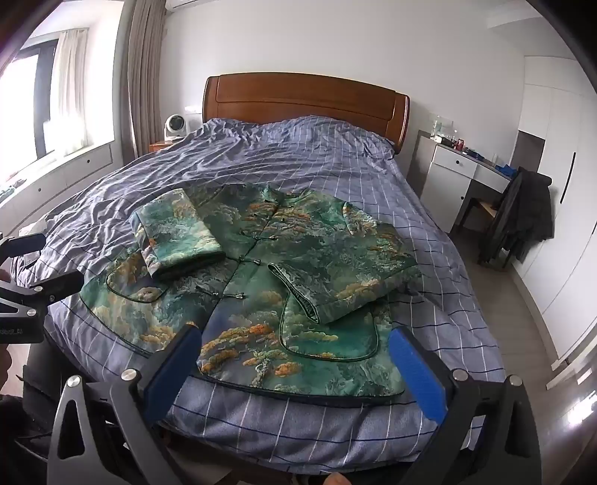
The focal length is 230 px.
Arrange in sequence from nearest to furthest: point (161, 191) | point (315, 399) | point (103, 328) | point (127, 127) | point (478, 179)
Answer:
point (315, 399)
point (103, 328)
point (161, 191)
point (478, 179)
point (127, 127)

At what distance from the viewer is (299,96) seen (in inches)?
61.70

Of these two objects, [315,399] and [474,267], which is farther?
[474,267]

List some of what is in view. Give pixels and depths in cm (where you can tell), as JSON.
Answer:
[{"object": "wide bed", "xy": [335, 179], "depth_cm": 92.4}, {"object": "small white fan", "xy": [175, 124], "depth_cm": 181.3}, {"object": "jacket", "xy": [269, 298], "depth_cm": 34.7}, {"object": "dark garment", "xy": [522, 216]}, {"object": "white desk", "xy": [459, 175], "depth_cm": 136.4}, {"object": "brown wooden headboard", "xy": [306, 100], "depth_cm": 157.8}]

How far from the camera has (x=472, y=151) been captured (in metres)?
1.44

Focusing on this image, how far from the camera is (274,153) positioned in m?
1.21

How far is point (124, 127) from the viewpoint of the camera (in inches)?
63.00

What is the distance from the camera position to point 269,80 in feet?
5.00

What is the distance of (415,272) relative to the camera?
15.17 inches

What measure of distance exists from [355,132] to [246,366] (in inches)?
65.41

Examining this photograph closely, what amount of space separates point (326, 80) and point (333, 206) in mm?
1563

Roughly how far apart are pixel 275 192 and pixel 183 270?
0.41 metres

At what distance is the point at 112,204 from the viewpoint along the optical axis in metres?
0.58

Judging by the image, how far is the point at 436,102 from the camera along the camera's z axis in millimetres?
1402

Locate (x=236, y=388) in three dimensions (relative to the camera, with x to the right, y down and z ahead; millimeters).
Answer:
(-77, 173, 262)

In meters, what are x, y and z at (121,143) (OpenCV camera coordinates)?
(-1.828, -1.206, 1.687)

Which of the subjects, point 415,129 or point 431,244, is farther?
point 415,129

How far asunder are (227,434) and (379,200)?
81.7 cm
